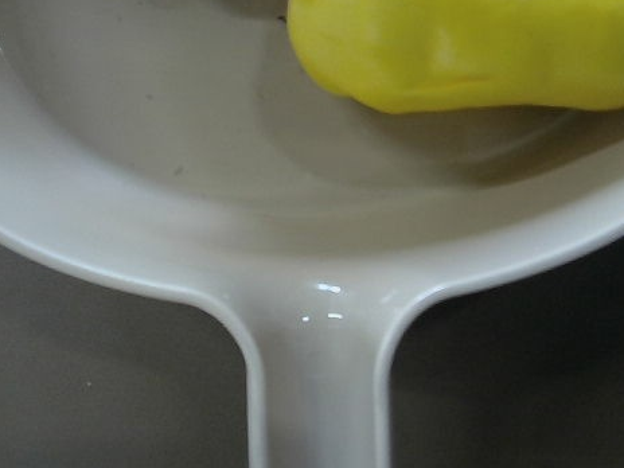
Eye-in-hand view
Next: the point at 167,264 or the point at 560,381, which is closer to the camera? Format: JSON

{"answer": "point at 167,264"}

How far does the point at 159,175 lie from the point of view of this shot in centimetres? Format: JSON

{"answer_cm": 18.7}

Depth-wise, the point at 153,41 or the point at 379,457: which comes first? Format: JSON

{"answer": "point at 379,457"}

Of the point at 266,104 and the point at 490,74, which is a longer way from the camera? Format: JSON

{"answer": "point at 266,104"}

What is the Euclidean distance between the point at 159,175 and the point at 490,74 in centimetres? Format: JSON

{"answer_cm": 9.8}

What's the distance between the point at 167,264 and the point at 379,457 in centimetres? Format: JSON

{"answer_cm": 6.7}

Please determine how far apart the point at 266,104 and the point at 560,381 are. Report lengths in centimetres. Format: JSON

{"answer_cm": 12.2}

